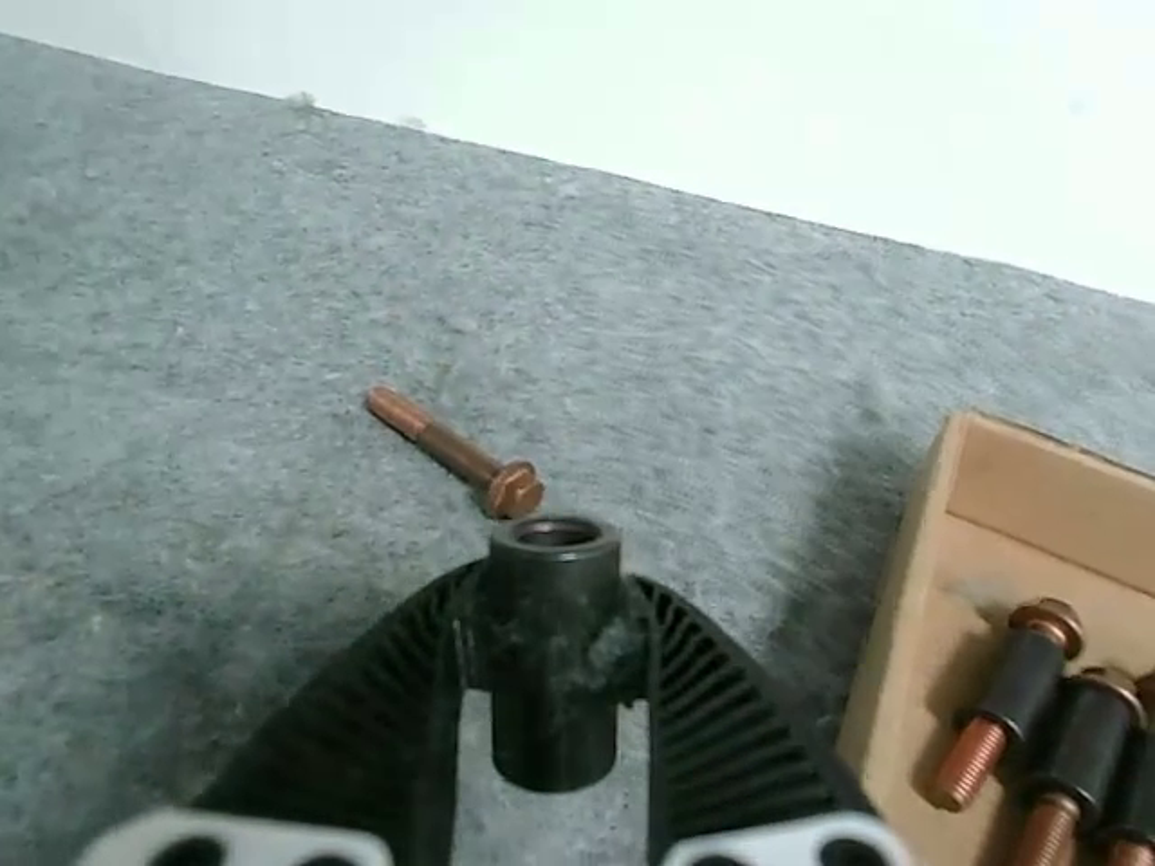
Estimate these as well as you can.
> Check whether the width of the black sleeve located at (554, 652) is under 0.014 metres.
No
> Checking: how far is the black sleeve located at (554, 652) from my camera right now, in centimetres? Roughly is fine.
11 centimetres
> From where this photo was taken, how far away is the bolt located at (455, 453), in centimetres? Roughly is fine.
26 centimetres
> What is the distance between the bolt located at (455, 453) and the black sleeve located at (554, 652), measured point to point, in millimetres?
156 millimetres
